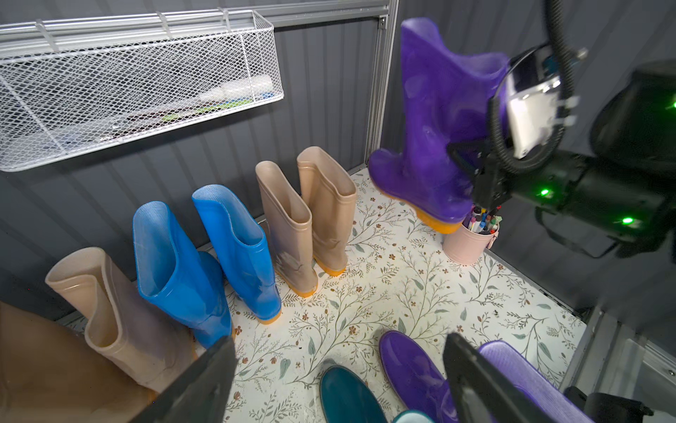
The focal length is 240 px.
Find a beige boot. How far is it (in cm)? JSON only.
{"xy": [327, 185], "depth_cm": 42.0}
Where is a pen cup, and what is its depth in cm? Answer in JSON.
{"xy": [465, 244], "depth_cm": 57.4}
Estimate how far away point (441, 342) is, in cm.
49.3
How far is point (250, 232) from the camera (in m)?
0.339
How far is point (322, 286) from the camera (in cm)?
57.2
